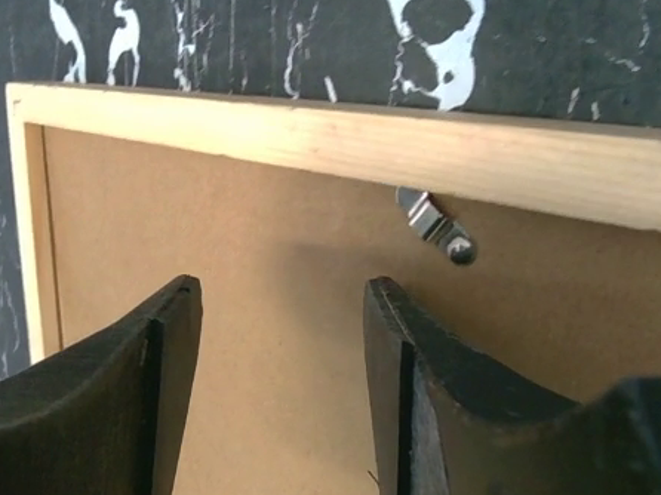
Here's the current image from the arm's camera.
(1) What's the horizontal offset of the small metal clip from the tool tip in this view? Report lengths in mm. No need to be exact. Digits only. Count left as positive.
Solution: -35
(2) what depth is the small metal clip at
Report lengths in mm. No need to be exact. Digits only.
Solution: 140
